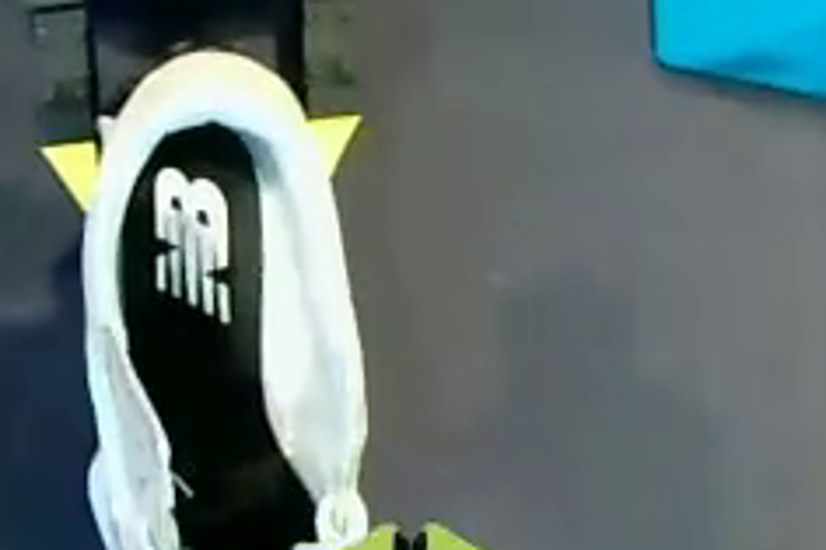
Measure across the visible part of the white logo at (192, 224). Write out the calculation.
True size ≈ 4.6 cm
Edge pixels: (192, 180), (192, 303)
Size in the image = 303 − 180 = 123 px
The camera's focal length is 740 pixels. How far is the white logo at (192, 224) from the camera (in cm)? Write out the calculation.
Distance = focal length × true size ÷ size in the image = 740 × 4.6 ÷ 123 = 27.7 cm
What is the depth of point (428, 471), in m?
0.347
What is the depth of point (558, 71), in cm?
36.1
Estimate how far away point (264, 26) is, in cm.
31.2
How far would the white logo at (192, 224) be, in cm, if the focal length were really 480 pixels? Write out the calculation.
Distance = focal length × true size ÷ size in the image = 480 × 4.6 ÷ 123 = 18.0 cm
